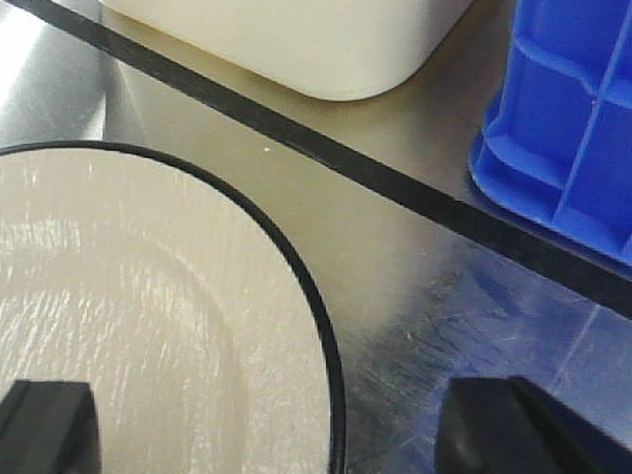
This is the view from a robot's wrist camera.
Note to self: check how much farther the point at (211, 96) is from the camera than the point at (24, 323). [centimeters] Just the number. 12.1
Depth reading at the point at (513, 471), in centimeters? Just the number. 9.0
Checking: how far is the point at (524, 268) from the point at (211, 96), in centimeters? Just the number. 19.3
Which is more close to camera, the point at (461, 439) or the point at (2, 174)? point at (461, 439)
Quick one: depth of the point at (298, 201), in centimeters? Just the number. 34.7
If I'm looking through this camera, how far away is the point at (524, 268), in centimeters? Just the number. 32.2
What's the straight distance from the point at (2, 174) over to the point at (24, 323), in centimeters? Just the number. 6.3
